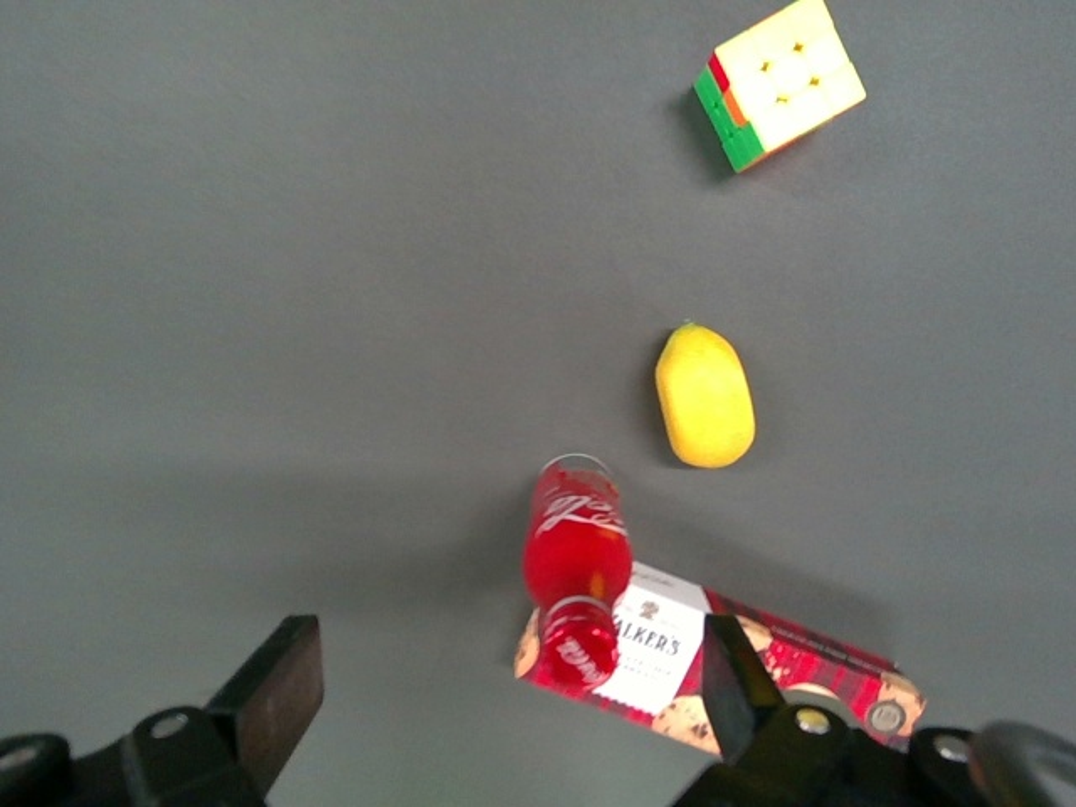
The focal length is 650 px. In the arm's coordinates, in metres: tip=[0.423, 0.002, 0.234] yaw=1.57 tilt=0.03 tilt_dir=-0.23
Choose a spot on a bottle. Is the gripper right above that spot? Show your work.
Bottle: at (577, 550)
Going straight down, the gripper lands at: (535, 425)
Gap right in the picture ≈ 0.021 m
Gap up in the picture ≈ -0.029 m
Picture right, in the arm's axes = (cos(yaw), sin(yaw)) = (cos(1.57), sin(1.57)) = (0.001, 1.000)
Picture up, in the arm's axes = (-sin(yaw), cos(yaw)) = (-1.000, 0.001)
Move = gap right × picture right + gap up × picture up = 0.021 × (0.001, 1.000) + (-0.029) × (-1.000, 0.001) = (0.029, 0.021) m
New position = tip + move = (0.423, 0.002) + (0.029, 0.021) = (0.452, 0.023) m
Length of the move = √(0.029² + 0.021²) = 0.036 m
Lined up (within 0.02 m)? 0.036 ≥ 0.02, so no
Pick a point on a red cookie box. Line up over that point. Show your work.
Red cookie box: at (656, 685)
Going straight down, the gripper lands at: (535, 425)
Gap right in the picture ≈ 0.071 m
Gap up in the picture ≈ -0.154 m
Picture right, in the arm's axes = (cos(yaw), sin(yaw)) = (cos(1.57), sin(1.57)) = (0.001, 1.000)
Picture up, in the arm's axes = (-sin(yaw), cos(yaw)) = (-1.000, 0.001)
Move = gap right × picture right + gap up × picture up = 0.071 × (0.001, 1.000) + (-0.154) × (-1.000, 0.001) = (0.154, 0.071) m
New position = tip + move = (0.423, 0.002) + (0.154, 0.071) = (0.577, 0.073) m
Length of the move = √(0.154² + 0.071²) = 0.170 m
Lined up before moving (within 0.02 m)? 0.170 ≥ 0.02, so no
